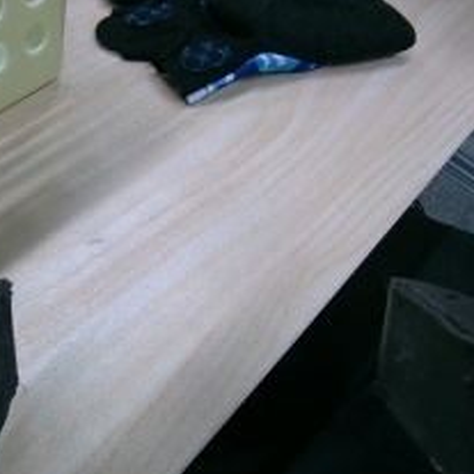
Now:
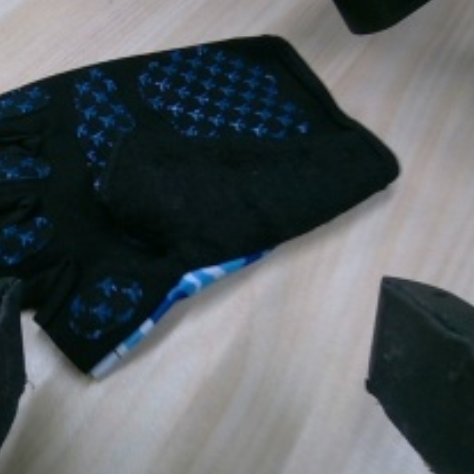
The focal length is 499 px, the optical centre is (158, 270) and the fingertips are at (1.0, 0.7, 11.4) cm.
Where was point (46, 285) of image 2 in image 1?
[164, 43]
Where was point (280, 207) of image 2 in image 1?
[329, 32]
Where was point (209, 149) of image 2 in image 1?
out of view
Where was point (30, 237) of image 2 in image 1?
[158, 12]
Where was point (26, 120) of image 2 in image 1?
out of view
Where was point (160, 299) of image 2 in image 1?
[241, 62]
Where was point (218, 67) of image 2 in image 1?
out of view
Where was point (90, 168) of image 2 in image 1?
out of view
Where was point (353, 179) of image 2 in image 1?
[382, 34]
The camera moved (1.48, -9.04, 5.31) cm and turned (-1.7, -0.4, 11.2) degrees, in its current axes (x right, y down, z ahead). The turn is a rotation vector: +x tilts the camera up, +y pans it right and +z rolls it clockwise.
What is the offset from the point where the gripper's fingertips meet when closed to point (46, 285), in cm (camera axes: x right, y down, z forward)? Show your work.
Same point in image 1: (164, 43)
Lens distortion: small
Without the rotation = (164, 43) rotated by (1.7, 0.4, -11.2) degrees = (121, 28)
Disparity in y = 28 − 285 = -257 px
Pixels from centre = 28 − 270 = -242 px
Depth = (focal length × move down − pixels from centre × move ahead) / disparity = (499 × (-9.04) − (-242) × 5.31) / (-257) = (-4510.96 − (-1285.02)) / (-257) = -3225.94 / (-257) = 12.6 cm
Right of the camera = (x − centre x) × depth / focal length = (46 − 158) × 12.6 / 499 = -2.8 cm
Down from the camera = (y − centre y) × depth / focal length = (285 − 270) × 12.6 / 499 = 0.4 cm
Offset = (right, down, depth) − fingertips = (-2.8, 0.4, 12.6) − (1.0, 0.7, 11.4) = (-3.8, -0.3, 1.2) cm
If I closed now, would that point be between the fingertips? maybe
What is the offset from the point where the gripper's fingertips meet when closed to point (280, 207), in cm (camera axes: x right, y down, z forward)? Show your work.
Same point in image 1: (329, 32)
Lens distortion: small
Without the rotation = (329, 32) rotated by (1.7, 0.4, -11.2) degrees = (284, -17)
Disparity in y = -17 − 207 = -224 px
Pixels from centre = -17 − 270 = -287 px
Depth = (focal length × move down − pixels from centre × move ahead) / disparity = (499 × (-9.04) − (-287) × 5.31) / (-224) = (-4510.96 − (-1523.97)) / (-224) = -2986.99 / (-224) = 13.3 cm
Right of the camera = (x − centre x) × depth / focal length = (280 − 158) × 13.3 / 499 = 3.3 cm
Down from the camera = (y − centre y) × depth / focal length = (207 − 270) × 13.3 / 499 = -1.7 cm
Offset = (right, down, depth) − fingertips = (3.3, -1.7, 13.3) − (1.0, 0.7, 11.4) = (2.3, -2.4, 1.9) cm
If I closed now, would that point be between the fingertips? no
